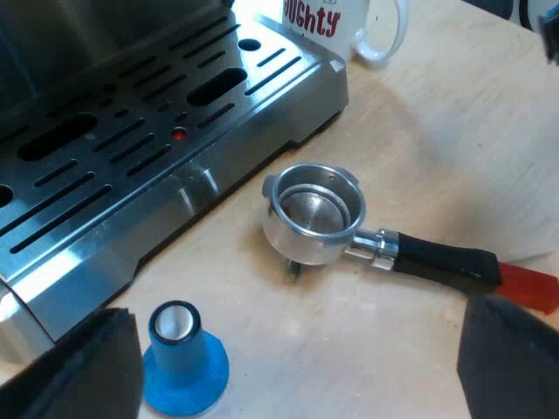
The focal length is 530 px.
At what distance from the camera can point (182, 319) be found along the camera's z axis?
256 mm

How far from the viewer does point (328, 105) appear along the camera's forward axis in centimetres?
42.9

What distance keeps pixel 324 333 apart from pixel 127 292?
0.422ft

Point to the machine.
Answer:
[131, 148]

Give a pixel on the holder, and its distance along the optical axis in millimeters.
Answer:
(319, 223), 334 millimeters

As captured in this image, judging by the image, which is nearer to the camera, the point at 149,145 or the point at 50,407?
the point at 50,407

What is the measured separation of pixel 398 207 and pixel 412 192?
0.070 feet

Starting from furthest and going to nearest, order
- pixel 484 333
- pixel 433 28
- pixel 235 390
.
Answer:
pixel 433 28 > pixel 235 390 > pixel 484 333

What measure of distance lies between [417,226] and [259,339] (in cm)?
15.1

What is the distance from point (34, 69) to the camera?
353 mm

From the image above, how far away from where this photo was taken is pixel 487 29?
58.1cm

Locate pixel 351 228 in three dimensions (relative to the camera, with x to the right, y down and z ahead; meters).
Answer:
(0.038, 0.003, 0.310)

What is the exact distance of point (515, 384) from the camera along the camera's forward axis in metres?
0.095

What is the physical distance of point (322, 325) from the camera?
0.338 metres

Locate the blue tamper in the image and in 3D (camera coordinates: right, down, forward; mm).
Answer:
(183, 358), at (-50, 66, 260)

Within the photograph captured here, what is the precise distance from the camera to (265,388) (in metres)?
0.309

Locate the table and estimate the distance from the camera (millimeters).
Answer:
(437,131), 468 millimeters

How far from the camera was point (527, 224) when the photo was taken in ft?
1.340

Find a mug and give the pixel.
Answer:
(325, 21)

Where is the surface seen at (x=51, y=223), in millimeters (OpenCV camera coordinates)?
(-133, 0, 301)

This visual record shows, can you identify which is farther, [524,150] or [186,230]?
[524,150]

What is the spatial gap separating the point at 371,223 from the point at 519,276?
4.16 inches
